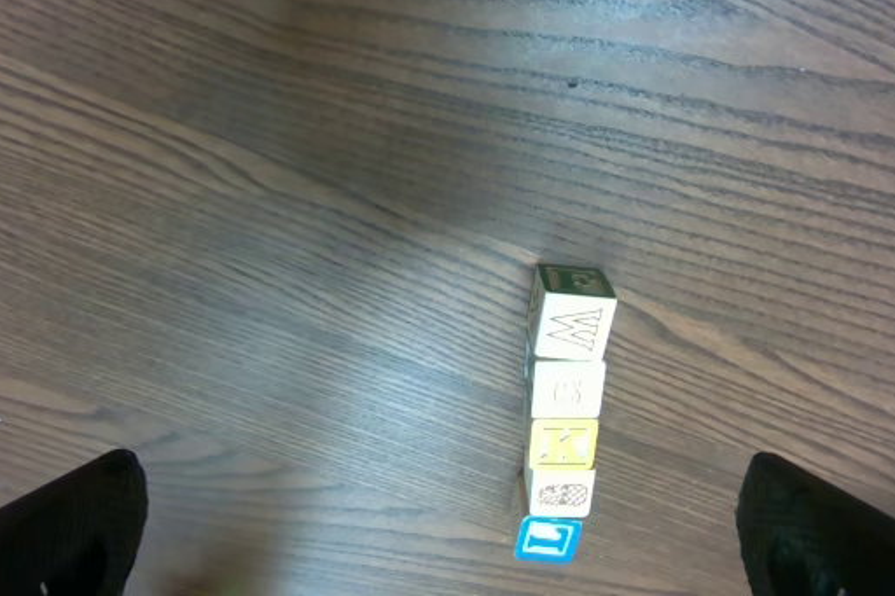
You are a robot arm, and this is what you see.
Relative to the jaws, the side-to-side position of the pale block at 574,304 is 57 mm to the right.
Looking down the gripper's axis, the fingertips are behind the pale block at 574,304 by 133 mm.
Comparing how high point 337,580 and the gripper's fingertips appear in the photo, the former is lower.
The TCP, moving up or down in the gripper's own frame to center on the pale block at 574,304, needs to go 38 mm down.
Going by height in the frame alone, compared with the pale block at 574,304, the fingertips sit lower.
